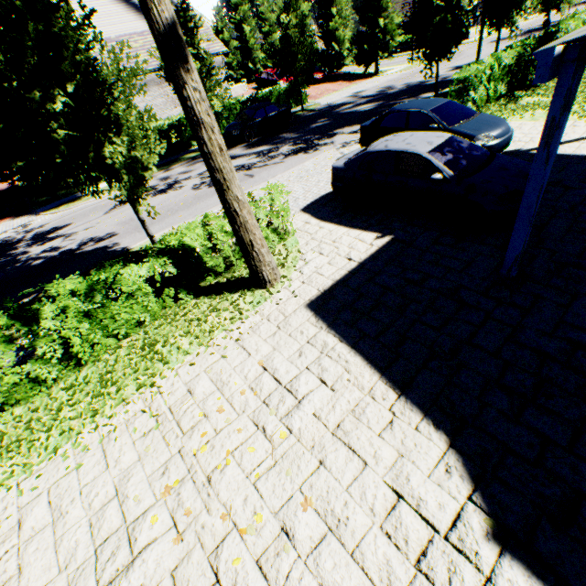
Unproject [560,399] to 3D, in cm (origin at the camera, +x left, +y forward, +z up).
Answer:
(-325, 355, -129)

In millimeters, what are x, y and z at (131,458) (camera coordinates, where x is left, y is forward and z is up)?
(2292, 4156, -2344)

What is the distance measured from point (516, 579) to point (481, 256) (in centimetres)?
492

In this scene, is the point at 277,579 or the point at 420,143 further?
the point at 420,143

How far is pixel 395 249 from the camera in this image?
6625 millimetres

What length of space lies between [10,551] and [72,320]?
329 cm

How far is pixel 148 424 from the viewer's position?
4.52 metres

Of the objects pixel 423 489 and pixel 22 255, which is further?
pixel 22 255

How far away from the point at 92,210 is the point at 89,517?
14859 millimetres

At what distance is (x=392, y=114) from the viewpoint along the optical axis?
10.1 metres

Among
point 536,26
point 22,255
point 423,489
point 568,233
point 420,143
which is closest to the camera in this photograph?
point 423,489

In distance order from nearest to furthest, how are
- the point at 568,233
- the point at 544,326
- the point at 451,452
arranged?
the point at 451,452 → the point at 544,326 → the point at 568,233

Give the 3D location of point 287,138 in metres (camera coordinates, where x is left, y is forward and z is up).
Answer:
(0.30, 17.28, 9.10)

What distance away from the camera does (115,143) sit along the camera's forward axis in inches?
303

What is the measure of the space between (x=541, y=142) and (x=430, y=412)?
3836mm

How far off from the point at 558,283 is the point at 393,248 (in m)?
2.92

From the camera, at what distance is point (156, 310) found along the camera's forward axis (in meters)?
6.44

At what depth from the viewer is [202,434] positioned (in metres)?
4.20

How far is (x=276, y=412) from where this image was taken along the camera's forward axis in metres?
4.22

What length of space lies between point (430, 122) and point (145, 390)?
10.6 m

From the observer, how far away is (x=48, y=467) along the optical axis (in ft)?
14.2

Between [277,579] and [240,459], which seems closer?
[277,579]

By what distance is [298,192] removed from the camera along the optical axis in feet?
33.9
